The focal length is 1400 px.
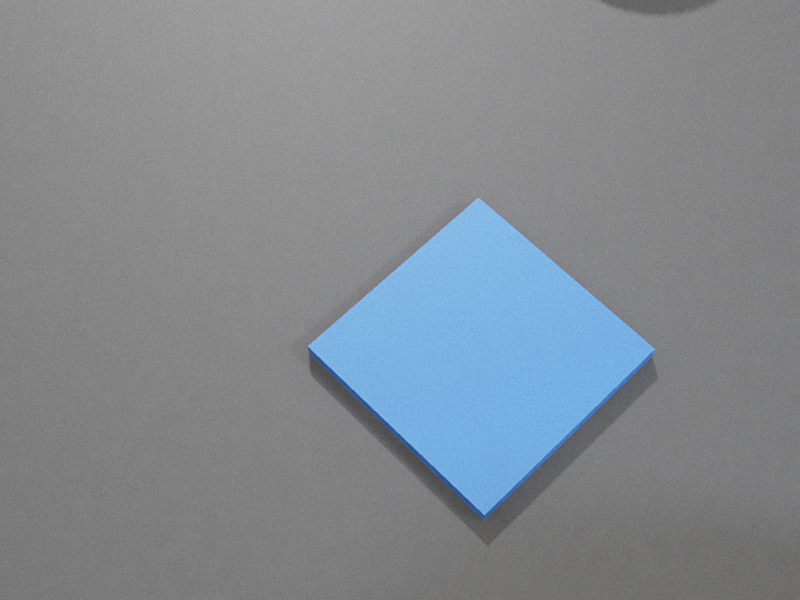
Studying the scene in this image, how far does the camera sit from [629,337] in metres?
0.310

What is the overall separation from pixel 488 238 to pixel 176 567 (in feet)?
0.331

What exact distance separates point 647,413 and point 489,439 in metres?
0.036

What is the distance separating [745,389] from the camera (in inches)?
12.17

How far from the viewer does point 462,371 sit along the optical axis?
0.307 metres

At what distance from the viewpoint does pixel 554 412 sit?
0.303m

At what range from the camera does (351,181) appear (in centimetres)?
33.3

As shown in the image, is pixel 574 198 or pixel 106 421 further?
pixel 574 198

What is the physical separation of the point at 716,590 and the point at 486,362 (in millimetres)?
68

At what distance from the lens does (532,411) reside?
303 millimetres

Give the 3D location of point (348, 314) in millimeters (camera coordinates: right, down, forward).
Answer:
(-11, 3, 313)

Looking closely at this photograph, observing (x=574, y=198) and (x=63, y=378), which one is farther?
(x=574, y=198)

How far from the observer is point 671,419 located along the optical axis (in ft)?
1.004

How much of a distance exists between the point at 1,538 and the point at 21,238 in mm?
72

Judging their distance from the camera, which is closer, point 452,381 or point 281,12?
point 452,381

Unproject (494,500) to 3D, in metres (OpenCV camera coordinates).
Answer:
(0.020, 0.042, 0.294)

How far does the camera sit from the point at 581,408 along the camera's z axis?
0.303 m
